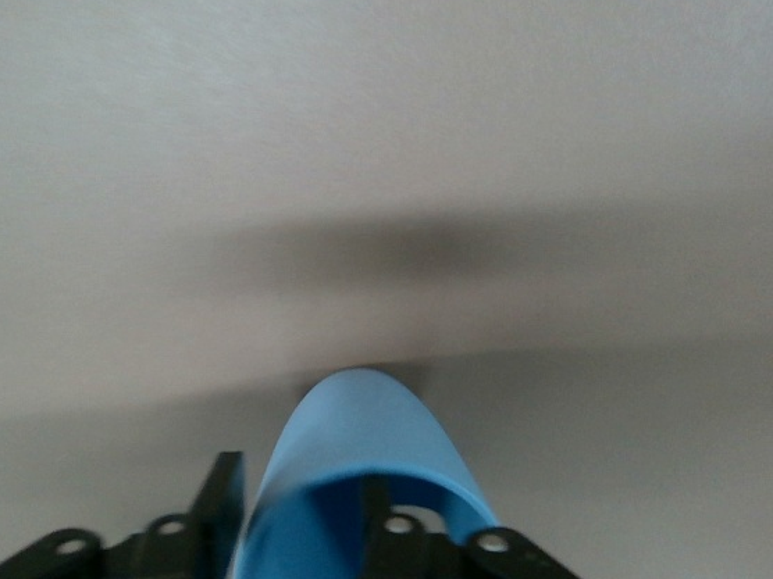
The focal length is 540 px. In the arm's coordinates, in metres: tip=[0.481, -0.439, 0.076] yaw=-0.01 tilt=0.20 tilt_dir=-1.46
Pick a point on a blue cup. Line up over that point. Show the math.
Blue cup: pixel (363, 426)
Going straight down, the gripper lands at: (301, 439)
Offset right in the image ≈ 0.021 m
Offset up in the image ≈ 0.011 m
Image right, in the arm's axes = (cos(yaw), sin(yaw)) = (cos(-0.01), sin(-0.01)) = (1.000, -0.010)
Image up, in the arm's axes = (-sin(yaw), cos(yaw)) = (0.010, 1.000)
Move = offset right * image right + offset up * image up = 0.021 * (1.000, -0.010) + 0.011 * (0.010, 1.000) = (0.021, 0.011) m
Goal = tip + move = (0.481, -0.439) + (0.021, 0.011) = (0.502, -0.428) m
Distance to move = sqrt(0.021^2 + 0.011^2) = 0.024 m
Lined up already (within 0.02 m)? 0.024 >= 0.02, so no
